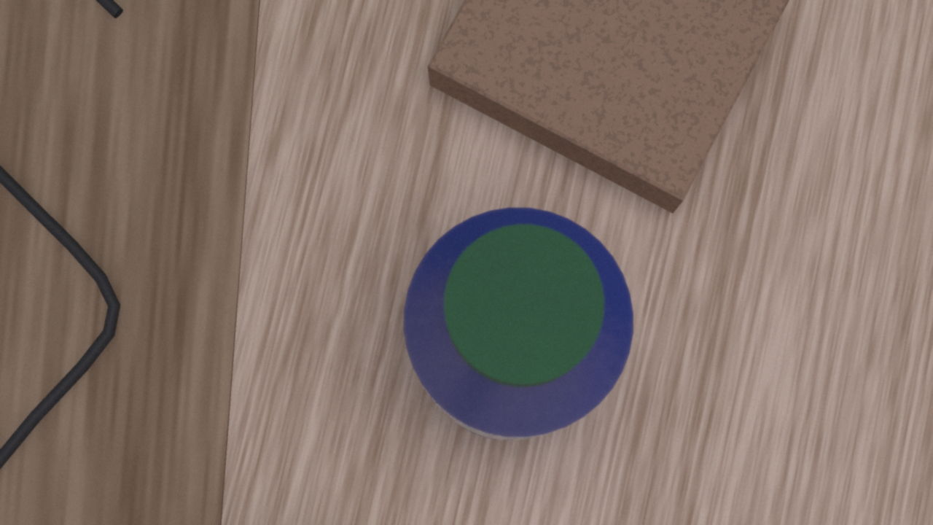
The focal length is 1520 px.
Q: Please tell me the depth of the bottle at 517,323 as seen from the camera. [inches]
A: roughly 11.1 inches
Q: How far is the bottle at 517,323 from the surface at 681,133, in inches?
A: roughly 4.8 inches
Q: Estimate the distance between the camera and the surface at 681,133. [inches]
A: roughly 15.2 inches
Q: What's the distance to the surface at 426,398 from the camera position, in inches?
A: roughly 15.8 inches
